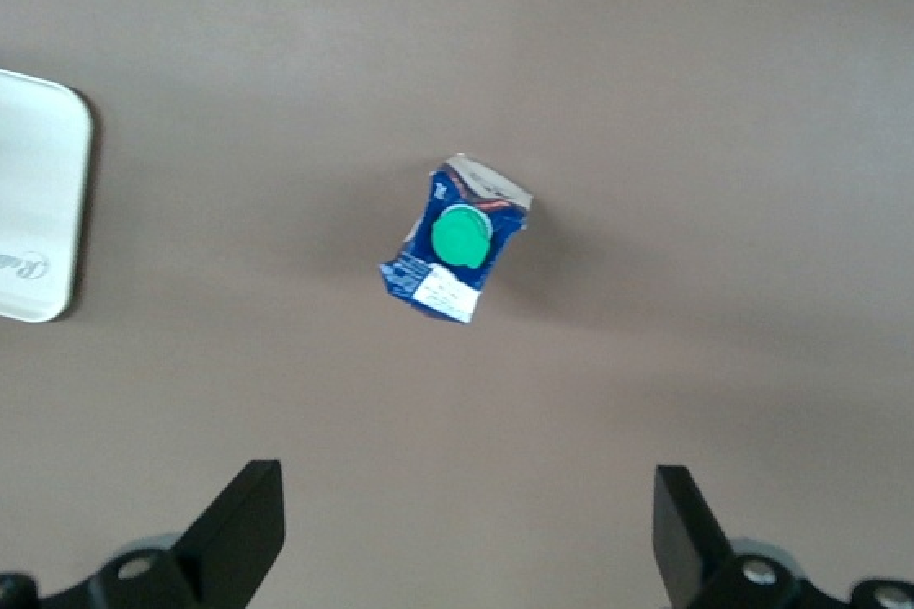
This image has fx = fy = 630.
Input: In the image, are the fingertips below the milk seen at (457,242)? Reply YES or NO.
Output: YES
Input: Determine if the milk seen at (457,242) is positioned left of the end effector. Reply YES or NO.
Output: YES
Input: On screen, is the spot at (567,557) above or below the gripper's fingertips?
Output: below
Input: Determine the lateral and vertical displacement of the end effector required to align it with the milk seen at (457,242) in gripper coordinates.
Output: left by 0.020 m, then up by 0.042 m
